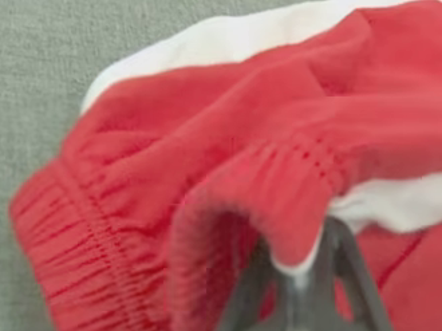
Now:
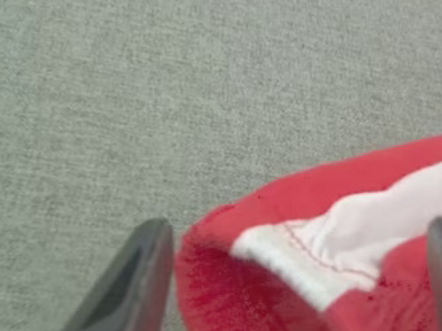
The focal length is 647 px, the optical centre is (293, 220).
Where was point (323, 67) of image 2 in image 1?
out of view
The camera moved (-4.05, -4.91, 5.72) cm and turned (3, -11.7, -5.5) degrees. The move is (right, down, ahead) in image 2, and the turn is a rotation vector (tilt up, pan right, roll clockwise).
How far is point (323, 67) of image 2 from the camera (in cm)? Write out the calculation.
Same point in image 1: out of view, so can't triangulate
Depth ≈ 20.5 cm
